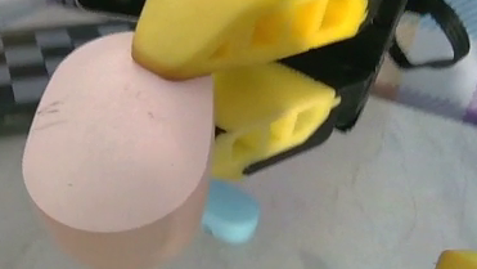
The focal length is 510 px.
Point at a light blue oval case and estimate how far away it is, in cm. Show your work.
Location: (232, 211)
Endpoints: (224, 241), (238, 187)
Size in pixels = sqrt((238 - 224)^2 + (241 - 187)^2) = 56 px
Actual size: about 4.5 cm
Distance from the camera = focal length * actual size / size in pixels = 510 * 4.5 / 56 = 41.0 cm
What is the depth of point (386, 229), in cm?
42.2
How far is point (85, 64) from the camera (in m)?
0.119
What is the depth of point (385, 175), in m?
0.488
